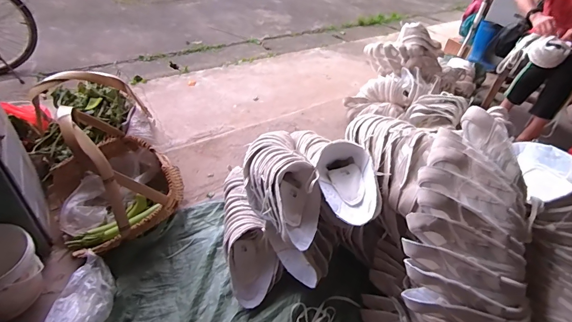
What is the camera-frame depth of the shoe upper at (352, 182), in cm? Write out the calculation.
Opposite edges: (338, 139), (357, 226)
Actual span across the view ~ 22.3 cm
Span in pixels = sqrt((357 - 338)**2 + (226 - 139)**2) = 89 px
Focal length ~ 330 px
Depth = focal length * actual span / span in pixels = 330 * 22.3 / 89 = 82.7 cm
